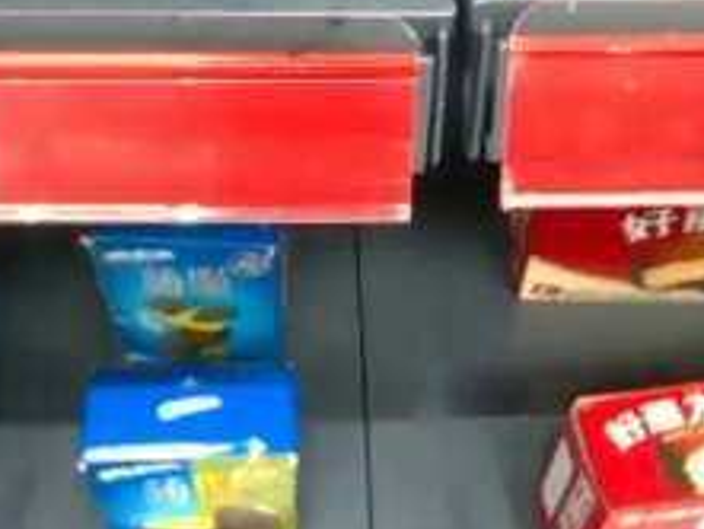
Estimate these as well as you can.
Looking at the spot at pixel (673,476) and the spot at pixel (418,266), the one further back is the spot at pixel (418,266).
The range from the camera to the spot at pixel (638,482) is 49.8 centimeters.
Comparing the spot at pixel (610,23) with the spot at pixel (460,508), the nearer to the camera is the spot at pixel (610,23).
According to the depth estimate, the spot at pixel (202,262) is 53.0 centimeters from the camera.
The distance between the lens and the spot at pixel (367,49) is 23.2 centimeters.
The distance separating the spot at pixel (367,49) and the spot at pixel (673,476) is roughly 33.9 centimeters.
